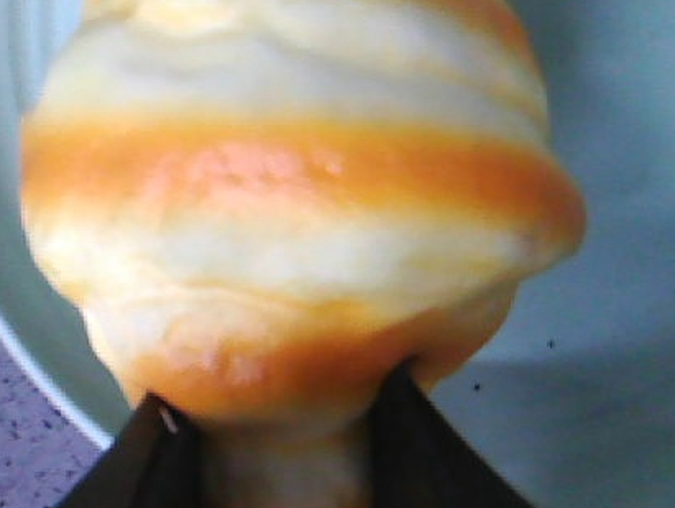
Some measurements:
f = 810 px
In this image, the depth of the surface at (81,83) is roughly 10.1 cm.
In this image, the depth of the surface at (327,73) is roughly 9.4 cm.
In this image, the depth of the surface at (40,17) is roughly 17.1 cm.
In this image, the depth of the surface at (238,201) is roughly 9.3 cm.
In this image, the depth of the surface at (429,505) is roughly 8.3 cm.
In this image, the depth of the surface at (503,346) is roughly 16.8 cm.
